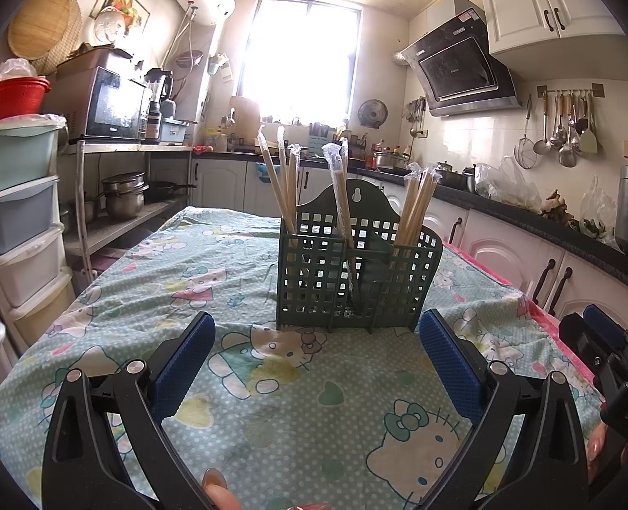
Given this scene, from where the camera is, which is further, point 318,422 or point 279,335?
point 279,335

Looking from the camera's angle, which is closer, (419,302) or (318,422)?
(318,422)

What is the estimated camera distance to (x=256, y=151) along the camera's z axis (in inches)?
77.30

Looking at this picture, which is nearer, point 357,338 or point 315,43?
point 357,338

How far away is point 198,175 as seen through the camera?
1650mm

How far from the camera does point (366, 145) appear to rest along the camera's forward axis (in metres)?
2.186

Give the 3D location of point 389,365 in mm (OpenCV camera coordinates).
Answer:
(76, 111, 227)

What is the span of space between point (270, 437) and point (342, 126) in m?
2.403

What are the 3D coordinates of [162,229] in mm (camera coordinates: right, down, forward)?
(-328, -54, 475)

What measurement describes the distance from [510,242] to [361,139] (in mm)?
1954

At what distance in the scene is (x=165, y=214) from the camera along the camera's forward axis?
5.070 feet

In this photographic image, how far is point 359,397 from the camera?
0.187 meters

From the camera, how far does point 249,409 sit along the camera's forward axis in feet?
0.529

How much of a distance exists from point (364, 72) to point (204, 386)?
2711mm

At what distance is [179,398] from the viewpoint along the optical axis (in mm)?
71

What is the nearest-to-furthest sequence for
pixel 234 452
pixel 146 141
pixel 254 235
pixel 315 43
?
pixel 234 452, pixel 254 235, pixel 146 141, pixel 315 43

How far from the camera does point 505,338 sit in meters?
0.274

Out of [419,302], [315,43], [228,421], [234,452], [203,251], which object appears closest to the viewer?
[234,452]

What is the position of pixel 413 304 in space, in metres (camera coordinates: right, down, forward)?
(0.117, 0.059, 0.280)

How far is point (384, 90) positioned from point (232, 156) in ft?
5.427

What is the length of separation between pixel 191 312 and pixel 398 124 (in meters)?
2.555

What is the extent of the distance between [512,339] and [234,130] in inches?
91.27

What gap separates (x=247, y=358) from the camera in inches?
8.44
